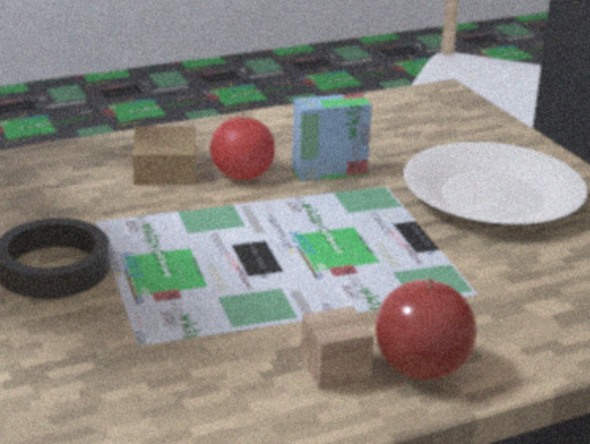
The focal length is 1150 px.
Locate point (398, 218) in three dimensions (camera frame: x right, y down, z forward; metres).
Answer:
(0.100, -0.003, 1.113)

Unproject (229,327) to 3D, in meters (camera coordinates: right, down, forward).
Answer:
(-0.054, 0.086, 0.941)

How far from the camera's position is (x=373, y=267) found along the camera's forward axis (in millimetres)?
1032

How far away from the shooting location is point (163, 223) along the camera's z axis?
1.09m

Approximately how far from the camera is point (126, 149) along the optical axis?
1231mm

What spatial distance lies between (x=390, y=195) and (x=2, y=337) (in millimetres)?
424

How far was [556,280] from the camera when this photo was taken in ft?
3.36

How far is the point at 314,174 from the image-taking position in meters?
1.18

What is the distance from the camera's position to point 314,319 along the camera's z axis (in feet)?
2.89

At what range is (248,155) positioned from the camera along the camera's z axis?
1139mm

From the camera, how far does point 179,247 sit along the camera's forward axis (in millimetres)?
1052
